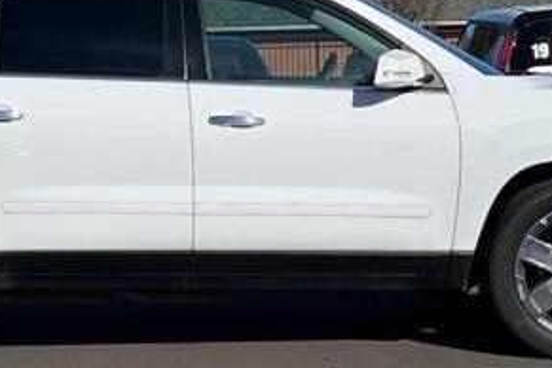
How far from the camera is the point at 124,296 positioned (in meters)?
6.05

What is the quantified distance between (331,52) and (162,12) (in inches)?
34.1

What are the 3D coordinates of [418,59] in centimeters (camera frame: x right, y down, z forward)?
(66, -58, 588)

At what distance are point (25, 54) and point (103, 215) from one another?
860 mm

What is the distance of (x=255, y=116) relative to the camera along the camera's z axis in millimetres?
5848

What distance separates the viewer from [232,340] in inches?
263

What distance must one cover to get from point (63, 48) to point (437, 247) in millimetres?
2020

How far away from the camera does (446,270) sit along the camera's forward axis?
6.09 metres

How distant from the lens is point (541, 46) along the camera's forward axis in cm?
1027

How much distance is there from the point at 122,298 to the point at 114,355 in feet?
1.40

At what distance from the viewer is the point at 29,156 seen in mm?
5781

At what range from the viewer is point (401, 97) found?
19.6 ft

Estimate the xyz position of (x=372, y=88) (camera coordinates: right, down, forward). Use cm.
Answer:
(46, -45, 597)

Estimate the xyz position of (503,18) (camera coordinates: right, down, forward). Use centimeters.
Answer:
(194, -142, 1080)

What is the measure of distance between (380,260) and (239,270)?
2.20ft

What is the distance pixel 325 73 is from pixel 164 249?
1.17m

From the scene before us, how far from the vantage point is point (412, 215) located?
5.99 metres

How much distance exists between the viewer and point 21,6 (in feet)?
19.6
